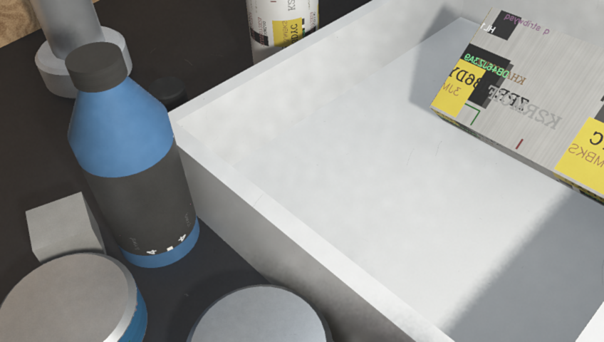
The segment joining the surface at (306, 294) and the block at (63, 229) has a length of 0.171 m.
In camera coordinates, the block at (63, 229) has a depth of 0.353 m.
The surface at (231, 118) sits 0.411 m from the camera.
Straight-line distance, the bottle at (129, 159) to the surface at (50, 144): 0.214 m.
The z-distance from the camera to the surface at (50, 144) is 0.472 m.
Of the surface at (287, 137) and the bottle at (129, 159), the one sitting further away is the surface at (287, 137).
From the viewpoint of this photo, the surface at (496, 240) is 0.377 m away.
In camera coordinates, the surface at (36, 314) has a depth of 0.312 m.
